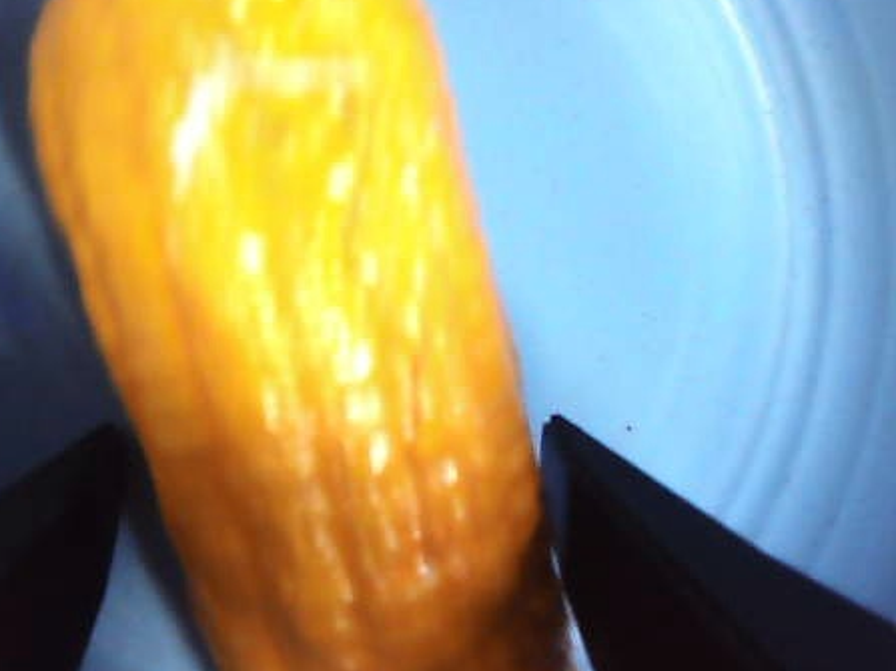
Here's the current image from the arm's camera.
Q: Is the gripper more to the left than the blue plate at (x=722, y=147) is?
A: yep
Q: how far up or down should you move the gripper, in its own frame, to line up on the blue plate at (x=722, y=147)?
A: up by 24 millimeters
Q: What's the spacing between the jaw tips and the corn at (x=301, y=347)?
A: 39 millimeters
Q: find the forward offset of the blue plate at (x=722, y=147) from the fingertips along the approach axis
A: 64 millimeters
